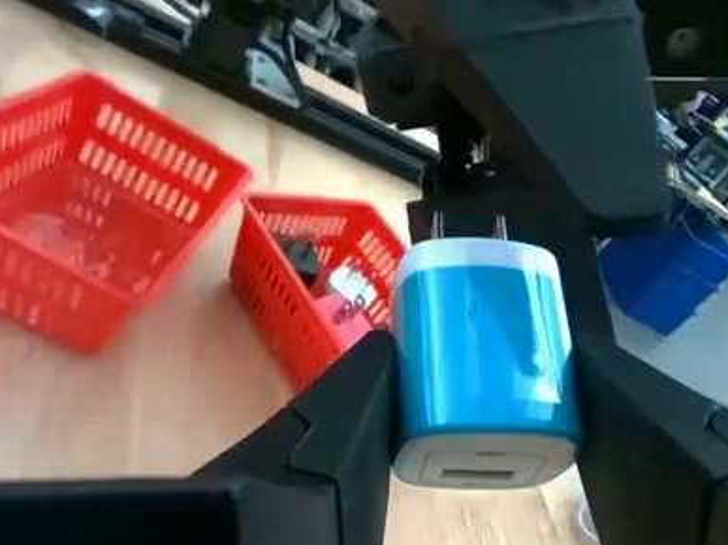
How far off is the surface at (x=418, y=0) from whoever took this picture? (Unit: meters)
0.100 m
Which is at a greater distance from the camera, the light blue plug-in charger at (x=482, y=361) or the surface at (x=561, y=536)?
The surface at (x=561, y=536)
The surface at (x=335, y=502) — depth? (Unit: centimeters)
6.2 cm
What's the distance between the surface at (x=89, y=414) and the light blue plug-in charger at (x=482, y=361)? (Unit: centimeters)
23.3 cm
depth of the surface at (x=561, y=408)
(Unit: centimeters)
8.6 cm
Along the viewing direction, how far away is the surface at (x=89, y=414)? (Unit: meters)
0.273 m
